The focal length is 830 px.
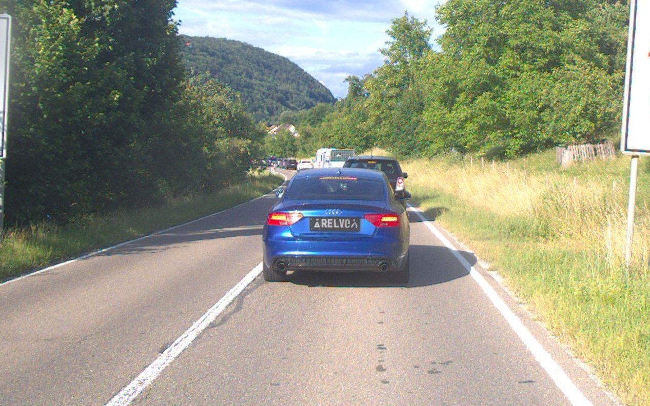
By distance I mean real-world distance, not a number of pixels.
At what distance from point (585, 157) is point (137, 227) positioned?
24.4 m

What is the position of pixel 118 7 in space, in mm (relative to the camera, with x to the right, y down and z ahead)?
(-4410, -3994, 18033)

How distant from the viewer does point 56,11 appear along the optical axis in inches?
638

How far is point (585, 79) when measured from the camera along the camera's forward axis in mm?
36029

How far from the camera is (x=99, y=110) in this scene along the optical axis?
17702 millimetres

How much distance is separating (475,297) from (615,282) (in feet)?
5.05

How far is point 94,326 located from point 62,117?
8668 millimetres

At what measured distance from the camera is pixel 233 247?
14384 mm

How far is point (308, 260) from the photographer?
9.53 metres

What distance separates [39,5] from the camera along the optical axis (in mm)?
17380

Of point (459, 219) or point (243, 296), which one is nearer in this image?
point (243, 296)

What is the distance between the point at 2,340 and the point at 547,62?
42165 mm

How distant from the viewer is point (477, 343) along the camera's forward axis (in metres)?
7.02

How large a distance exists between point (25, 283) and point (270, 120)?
45003mm

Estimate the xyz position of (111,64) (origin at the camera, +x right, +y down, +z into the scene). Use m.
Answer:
(-4.76, -2.95, 18.81)

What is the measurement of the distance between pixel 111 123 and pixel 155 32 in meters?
3.05

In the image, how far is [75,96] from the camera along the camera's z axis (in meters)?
15.5

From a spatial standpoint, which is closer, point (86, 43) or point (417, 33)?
point (86, 43)

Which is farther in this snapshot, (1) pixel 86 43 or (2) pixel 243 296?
(1) pixel 86 43

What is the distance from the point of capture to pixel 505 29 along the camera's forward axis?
146ft

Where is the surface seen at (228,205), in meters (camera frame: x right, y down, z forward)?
(-3.09, 0.06, 27.01)

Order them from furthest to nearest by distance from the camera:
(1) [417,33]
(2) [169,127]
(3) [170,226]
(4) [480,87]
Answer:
(1) [417,33] > (4) [480,87] > (2) [169,127] > (3) [170,226]

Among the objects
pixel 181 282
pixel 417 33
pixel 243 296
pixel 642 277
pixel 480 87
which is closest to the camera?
pixel 642 277
